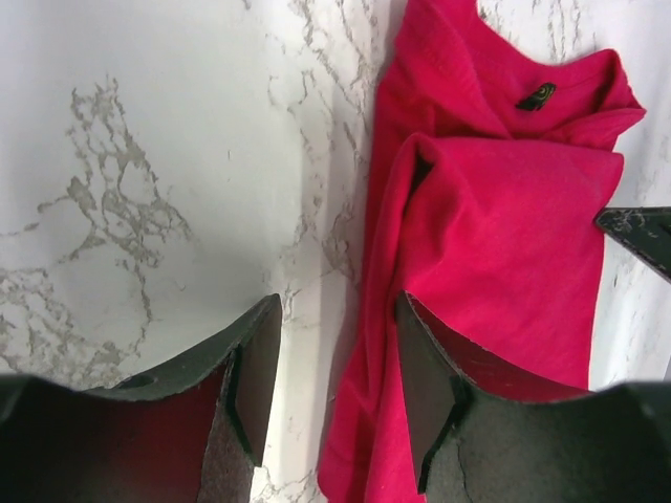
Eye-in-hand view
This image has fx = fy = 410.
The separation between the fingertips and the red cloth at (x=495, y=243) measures 8.4 cm.
